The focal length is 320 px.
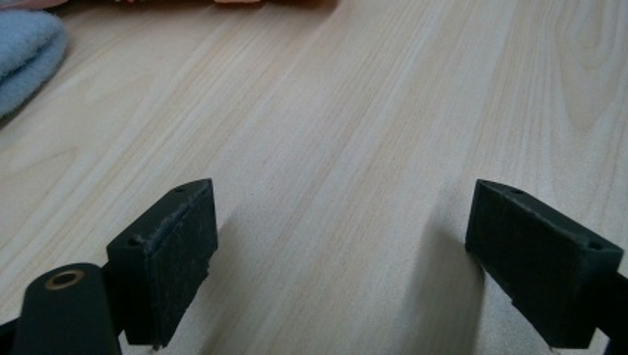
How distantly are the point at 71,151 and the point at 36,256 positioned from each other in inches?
1.55

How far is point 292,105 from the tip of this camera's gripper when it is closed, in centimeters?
4.4

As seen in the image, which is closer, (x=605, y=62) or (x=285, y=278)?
(x=285, y=278)

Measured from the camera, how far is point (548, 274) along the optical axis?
0.07 meters

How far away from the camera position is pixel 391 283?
9.8 centimetres

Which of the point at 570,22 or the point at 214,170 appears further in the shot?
the point at 570,22

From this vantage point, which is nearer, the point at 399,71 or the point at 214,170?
the point at 214,170

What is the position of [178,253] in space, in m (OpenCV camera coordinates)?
(-0.029, 0.016, 0.069)

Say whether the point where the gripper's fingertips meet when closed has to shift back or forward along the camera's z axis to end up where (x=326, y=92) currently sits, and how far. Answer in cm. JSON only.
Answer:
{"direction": "forward", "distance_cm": 2.0}

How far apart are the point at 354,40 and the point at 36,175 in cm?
13.9

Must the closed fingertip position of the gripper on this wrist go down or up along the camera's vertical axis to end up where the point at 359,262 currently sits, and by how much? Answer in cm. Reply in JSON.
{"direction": "down", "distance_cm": 1.9}

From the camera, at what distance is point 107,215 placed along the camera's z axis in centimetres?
10.8

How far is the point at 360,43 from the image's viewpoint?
0.15 m

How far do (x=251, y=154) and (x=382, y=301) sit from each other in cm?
6.7

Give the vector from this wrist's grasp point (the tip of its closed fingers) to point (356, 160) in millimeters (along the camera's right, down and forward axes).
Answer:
(6, -14, 5)

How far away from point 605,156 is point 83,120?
20.2 cm

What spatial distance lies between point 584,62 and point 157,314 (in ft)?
0.62

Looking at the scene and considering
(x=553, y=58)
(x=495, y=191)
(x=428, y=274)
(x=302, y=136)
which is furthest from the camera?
(x=553, y=58)

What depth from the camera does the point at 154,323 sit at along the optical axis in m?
0.06

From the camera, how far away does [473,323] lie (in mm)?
93

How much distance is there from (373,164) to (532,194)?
0.06 metres

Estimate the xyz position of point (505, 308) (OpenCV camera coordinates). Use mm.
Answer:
(57, 39, 95)

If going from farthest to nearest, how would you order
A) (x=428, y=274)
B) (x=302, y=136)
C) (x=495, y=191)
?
(x=302, y=136)
(x=428, y=274)
(x=495, y=191)

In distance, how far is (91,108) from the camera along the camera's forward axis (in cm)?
12.9

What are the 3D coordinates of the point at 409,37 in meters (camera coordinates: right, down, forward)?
(0.045, -0.066, 0.151)

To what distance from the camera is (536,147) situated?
4.81 inches

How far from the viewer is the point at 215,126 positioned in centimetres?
12.5
